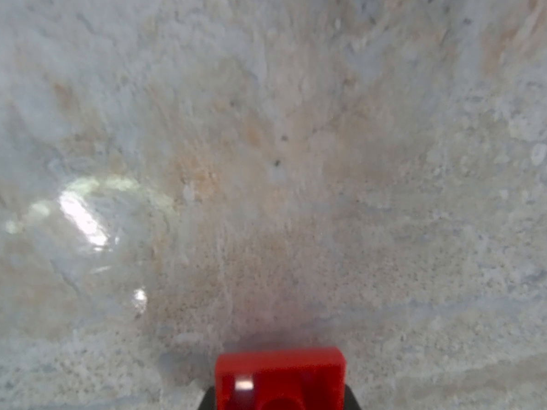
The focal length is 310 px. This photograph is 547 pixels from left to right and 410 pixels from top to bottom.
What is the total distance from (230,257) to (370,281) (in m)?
0.04

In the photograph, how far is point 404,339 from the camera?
0.10 m

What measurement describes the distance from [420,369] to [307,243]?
63mm

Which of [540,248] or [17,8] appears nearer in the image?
[17,8]

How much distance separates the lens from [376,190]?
0.09 m

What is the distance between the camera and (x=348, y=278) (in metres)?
0.10

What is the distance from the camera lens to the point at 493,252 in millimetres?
100

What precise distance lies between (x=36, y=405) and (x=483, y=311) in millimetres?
146

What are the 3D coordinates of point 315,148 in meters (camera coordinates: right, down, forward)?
(0.012, -0.014, 0.086)

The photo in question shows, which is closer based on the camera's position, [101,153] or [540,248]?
[101,153]

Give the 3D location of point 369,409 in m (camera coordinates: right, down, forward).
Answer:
(0.035, 0.068, 0.106)

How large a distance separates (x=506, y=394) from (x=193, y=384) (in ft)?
0.38

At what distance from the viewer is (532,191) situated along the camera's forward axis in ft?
0.32

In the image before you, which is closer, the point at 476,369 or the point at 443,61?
the point at 443,61

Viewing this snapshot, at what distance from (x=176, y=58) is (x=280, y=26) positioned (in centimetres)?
2.7

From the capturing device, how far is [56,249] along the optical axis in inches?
3.26

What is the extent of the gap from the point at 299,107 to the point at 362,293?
0.06 m

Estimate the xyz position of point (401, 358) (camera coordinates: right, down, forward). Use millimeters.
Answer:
(44, 50, 104)

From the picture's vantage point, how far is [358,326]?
99 millimetres

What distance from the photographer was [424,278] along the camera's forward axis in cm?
9.9

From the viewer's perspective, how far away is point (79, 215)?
82 millimetres
